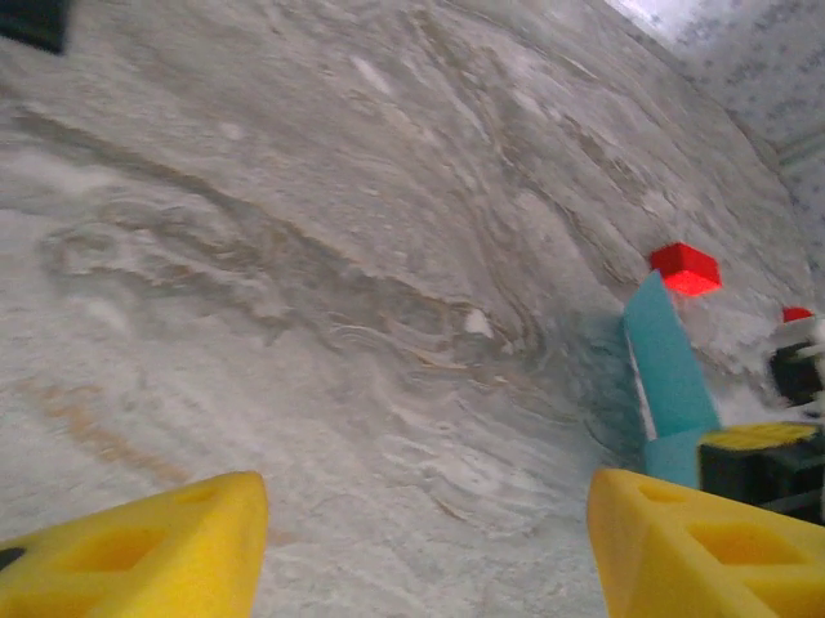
In image terms, is the red block at 689,271 left of the end effector?
Answer: no
What's the approach-axis offset to the red block at 689,271 from the fingertips? Use inches. A rough figure will do.
Answer: about 13 in
